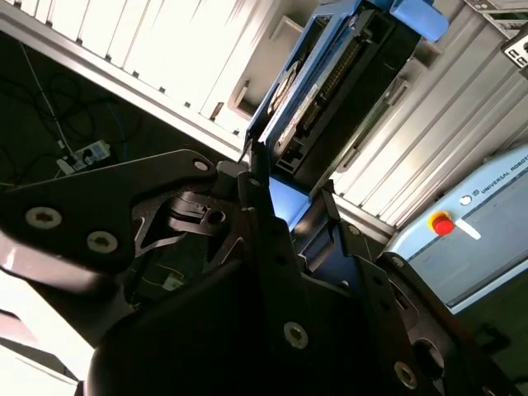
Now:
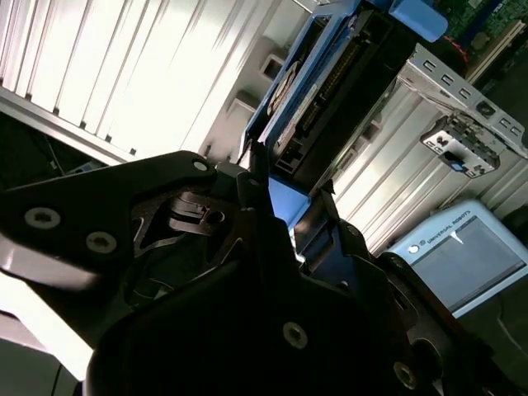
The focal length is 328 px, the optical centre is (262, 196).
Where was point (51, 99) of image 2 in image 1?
[74, 29]
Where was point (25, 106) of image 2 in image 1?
[44, 33]
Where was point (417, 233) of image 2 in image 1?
[469, 183]
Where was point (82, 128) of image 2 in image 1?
[108, 60]
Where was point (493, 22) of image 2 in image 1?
out of view
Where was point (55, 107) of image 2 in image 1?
[78, 38]
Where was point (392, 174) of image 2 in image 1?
[444, 116]
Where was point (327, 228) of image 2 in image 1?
on the gripper
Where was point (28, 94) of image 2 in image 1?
[48, 21]
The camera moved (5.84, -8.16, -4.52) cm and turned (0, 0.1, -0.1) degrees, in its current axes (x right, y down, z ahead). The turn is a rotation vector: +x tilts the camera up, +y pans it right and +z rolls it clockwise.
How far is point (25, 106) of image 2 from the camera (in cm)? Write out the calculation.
In image 1: (44, 33)
Lens distortion: small
Without the rotation = (44, 33) rotated by (0, -0.1, 0.1) degrees = (43, 32)
Parallax in y = 32 - 106 = -74 px
Pixels from centre = 32 - 196 = -164 px
Depth = (focal length * move down - pixels from centre * move ahead) / parallax = (328 * (-8.16) - (-164) * (-4.52)) / (-74) = (-2676.48 - 741.28) / (-74) = -3417.76 / (-74) = 46.2 cm
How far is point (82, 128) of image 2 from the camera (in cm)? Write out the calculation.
In image 1: (108, 60)
Lens distortion: small
Without the rotation = (108, 60) rotated by (0, -0.1, 0.1) degrees = (108, 60)
Parallax in y = 60 - 128 = -68 px
Pixels from centre = 60 - 196 = -136 px
Depth = (focal length * move down - pixels from centre * move ahead) / parallax = (328 * (-8.16) - (-136) * (-4.52)) / (-68) = (-2676.48 - 614.72) / (-68) = -3291.2 / (-68) = 48.4 cm
